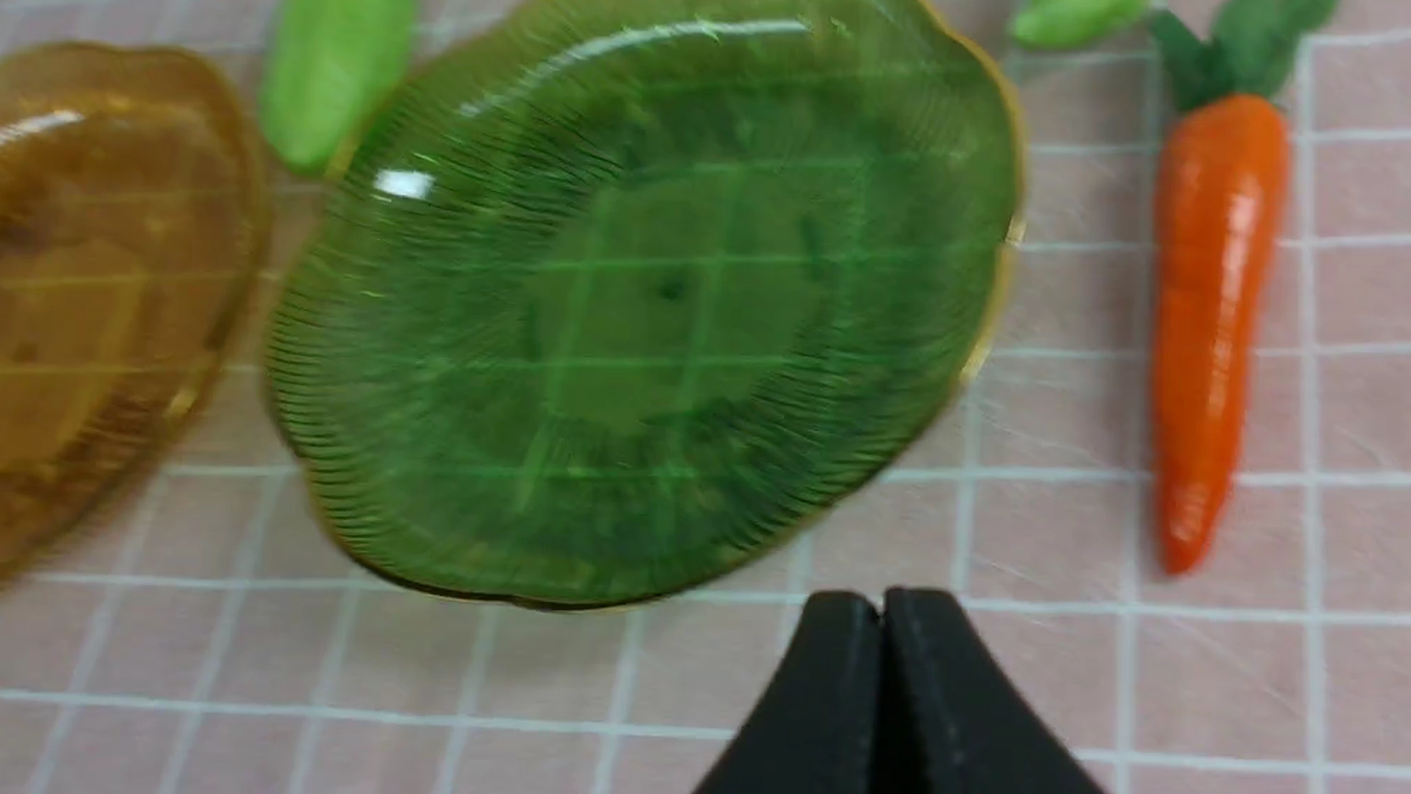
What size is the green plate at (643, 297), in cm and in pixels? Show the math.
True span ≈ 23.5 cm
Opposite edges: (313, 491), (984, 57)
Span in the image = √((984 - 313)² + (491 - 57)²) = 799 px
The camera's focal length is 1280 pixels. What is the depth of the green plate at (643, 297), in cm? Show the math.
Depth = focal length × true span / span in the image = 1280 × 23.5 / 799 = 37.6 cm
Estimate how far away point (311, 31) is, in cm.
42.8
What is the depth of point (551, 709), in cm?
36.3
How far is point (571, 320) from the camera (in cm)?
41.1
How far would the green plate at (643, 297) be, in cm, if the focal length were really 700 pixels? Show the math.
Depth = focal length × true span / span in the image = 700 × 23.5 / 799 = 20.6 cm
